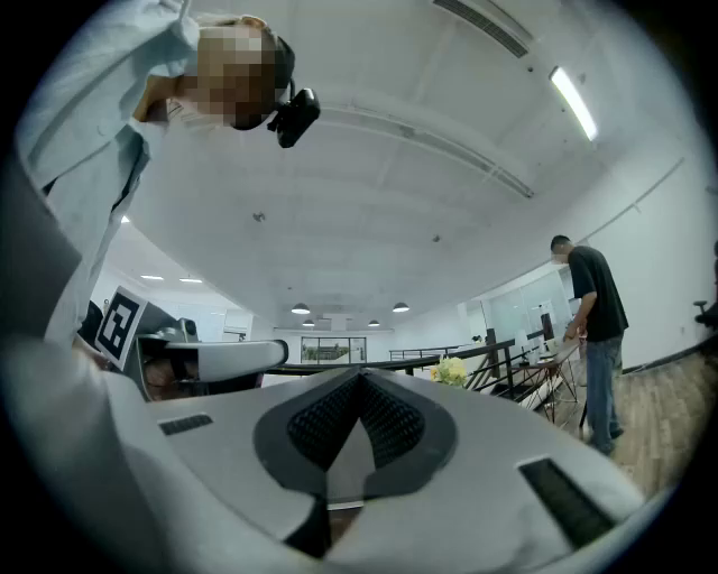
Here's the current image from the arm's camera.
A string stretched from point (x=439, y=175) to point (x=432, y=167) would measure 0.7 ft.
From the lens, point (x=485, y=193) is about 8.6 ft away.
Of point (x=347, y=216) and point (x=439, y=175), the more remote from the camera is point (x=347, y=216).
